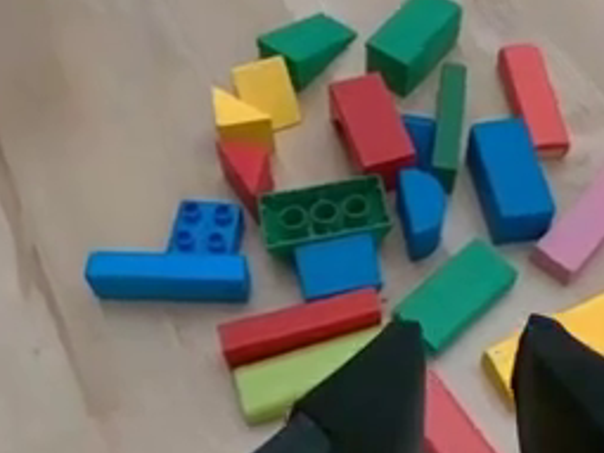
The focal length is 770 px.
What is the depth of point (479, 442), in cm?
33.9
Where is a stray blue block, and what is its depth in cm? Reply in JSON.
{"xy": [512, 188], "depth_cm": 39.3}
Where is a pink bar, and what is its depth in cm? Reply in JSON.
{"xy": [586, 224], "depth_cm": 40.2}
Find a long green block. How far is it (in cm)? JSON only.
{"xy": [271, 383], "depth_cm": 34.7}
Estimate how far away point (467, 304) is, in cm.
37.4
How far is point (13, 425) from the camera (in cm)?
34.5
